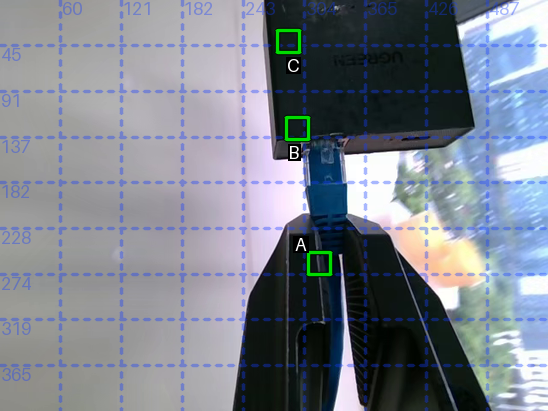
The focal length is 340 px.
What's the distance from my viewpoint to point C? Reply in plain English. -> Point C lies at roughly 8.8cm from the camera.
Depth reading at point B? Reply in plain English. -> As far as I can tell, point B is 8.6cm from the camera.
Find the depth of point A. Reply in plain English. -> From the lens, point A is about 7.1cm away.
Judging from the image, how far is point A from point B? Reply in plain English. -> From point A to point B it is 3.5cm.
